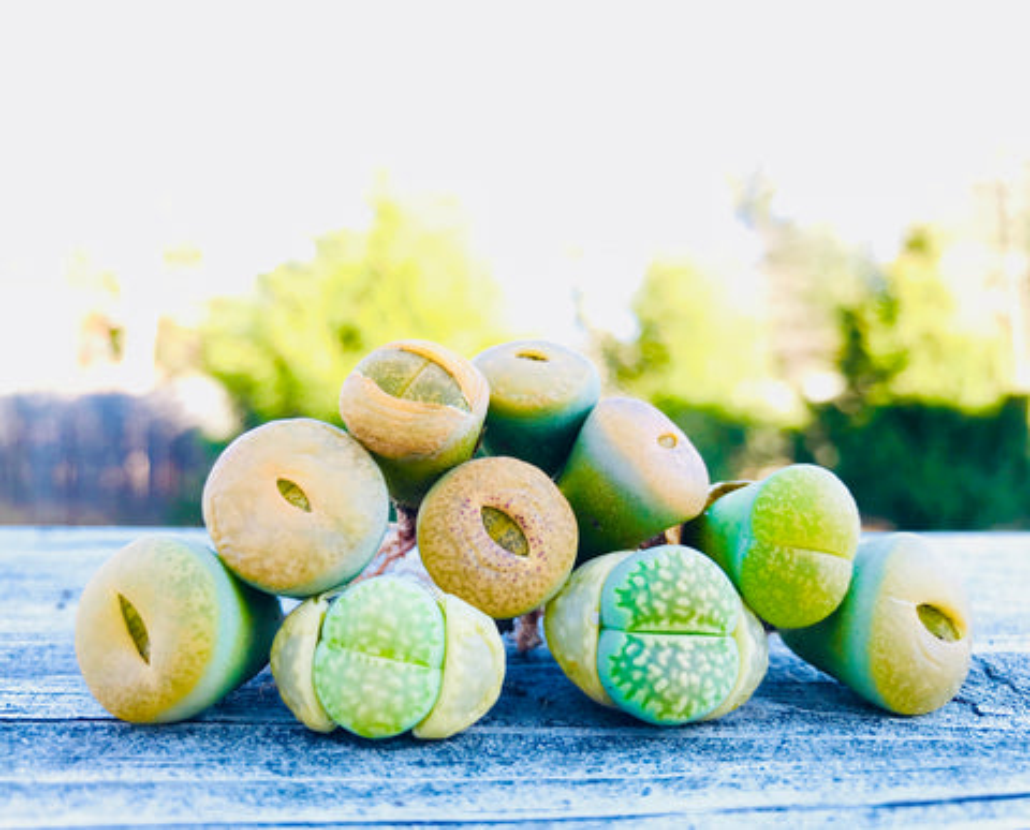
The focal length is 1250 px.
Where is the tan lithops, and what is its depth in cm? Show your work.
Pixel: (170, 631)
Endpoints: (76, 650), (277, 608)
Size in the image = √((277 − 76)² + (650 − 608)²) = 205 px
Actual size ≈ 2.6 cm
Depth = focal length × actual size ÷ size in the image = 1250 × 2.6 ÷ 205 = 15.9 cm
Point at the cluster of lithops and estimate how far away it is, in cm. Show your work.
Pixel: (507, 554)
Endpoints: (101, 567), (958, 586)
Size in the image = √((958 − 101)² + (586 − 567)²) = 857 px
Actual size ≈ 11.1 cm
Depth = focal length × actual size ÷ size in the image = 1250 × 11.1 ÷ 857 = 16.2 cm
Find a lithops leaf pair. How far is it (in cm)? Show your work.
Pixel: (389, 661)
Endpoints: (271, 657), (503, 663)
Size in the image = √((503 − 271)² + (663 − 657)²) = 232 px
Actual size ≈ 2.8 cm
Depth = focal length × actual size ÷ size in the image = 1250 × 2.8 ÷ 232 = 15.1 cm
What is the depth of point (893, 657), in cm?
16.6
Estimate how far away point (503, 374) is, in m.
0.18
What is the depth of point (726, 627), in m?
0.16
